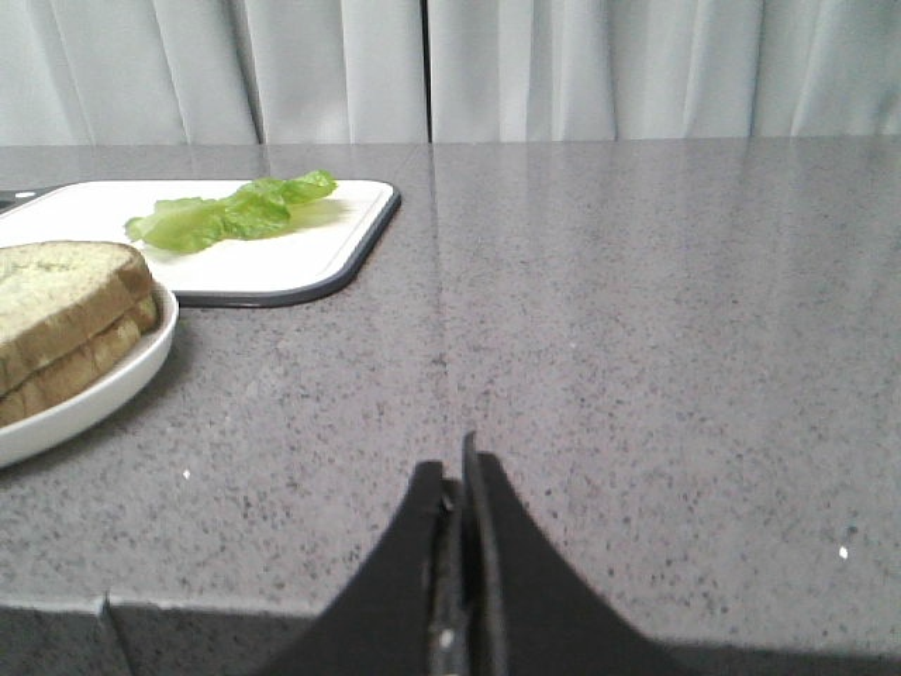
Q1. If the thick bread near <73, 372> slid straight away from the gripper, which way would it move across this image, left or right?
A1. Left

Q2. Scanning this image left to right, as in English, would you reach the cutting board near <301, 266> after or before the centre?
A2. Before

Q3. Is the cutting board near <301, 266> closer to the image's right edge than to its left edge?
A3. No

